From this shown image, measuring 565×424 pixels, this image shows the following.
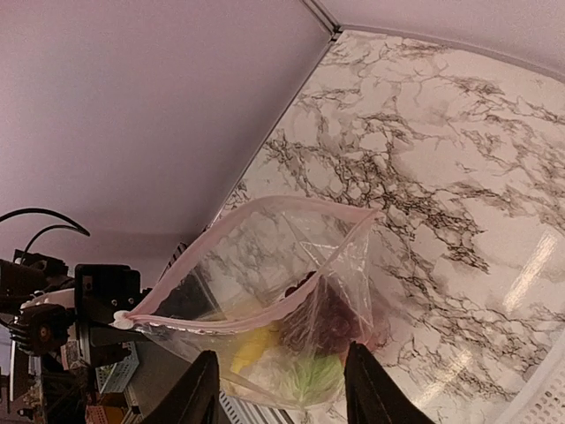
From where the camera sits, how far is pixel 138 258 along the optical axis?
76.8 cm

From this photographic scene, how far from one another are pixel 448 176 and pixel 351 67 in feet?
1.11

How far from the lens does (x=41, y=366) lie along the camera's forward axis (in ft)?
8.16

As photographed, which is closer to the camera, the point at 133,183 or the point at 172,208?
the point at 133,183

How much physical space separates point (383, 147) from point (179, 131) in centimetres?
45.1

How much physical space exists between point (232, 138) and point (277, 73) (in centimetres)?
20.1

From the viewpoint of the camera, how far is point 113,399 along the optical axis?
3.859 ft

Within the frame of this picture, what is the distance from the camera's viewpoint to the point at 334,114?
1.949ft

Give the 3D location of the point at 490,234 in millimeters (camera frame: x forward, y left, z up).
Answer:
(335, -286, -33)

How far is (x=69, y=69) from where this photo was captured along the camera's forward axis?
0.47 meters

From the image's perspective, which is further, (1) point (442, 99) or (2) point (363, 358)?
(1) point (442, 99)

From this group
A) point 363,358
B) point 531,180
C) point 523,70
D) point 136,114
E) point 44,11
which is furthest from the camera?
point 136,114

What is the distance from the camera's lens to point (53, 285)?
0.27 metres

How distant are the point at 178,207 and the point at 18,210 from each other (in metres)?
0.42

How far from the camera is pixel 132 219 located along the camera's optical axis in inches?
28.01

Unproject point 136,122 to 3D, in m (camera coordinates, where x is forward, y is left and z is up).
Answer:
(0.607, 0.306, 0.192)

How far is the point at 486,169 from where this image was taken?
36.0cm

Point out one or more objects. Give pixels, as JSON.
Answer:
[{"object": "zipper", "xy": [282, 201]}]
